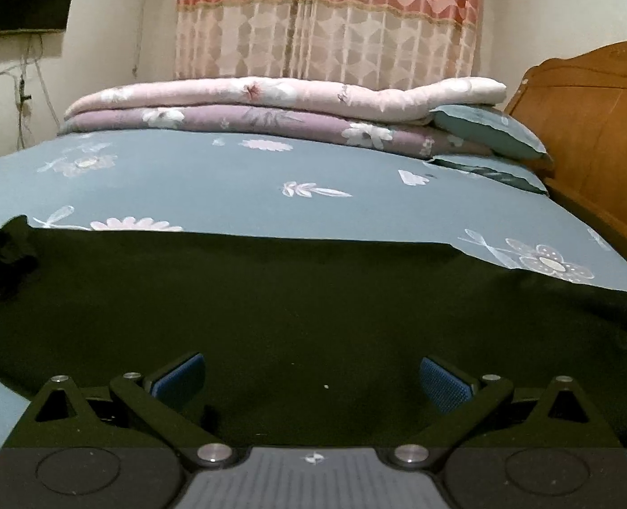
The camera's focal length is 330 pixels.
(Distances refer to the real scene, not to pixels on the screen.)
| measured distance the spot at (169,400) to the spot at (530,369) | 233 mm |
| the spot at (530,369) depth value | 197 mm |
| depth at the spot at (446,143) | 1011 mm |
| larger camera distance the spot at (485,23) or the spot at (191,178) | The spot at (485,23) |
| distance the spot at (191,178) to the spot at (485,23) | 2641 mm |
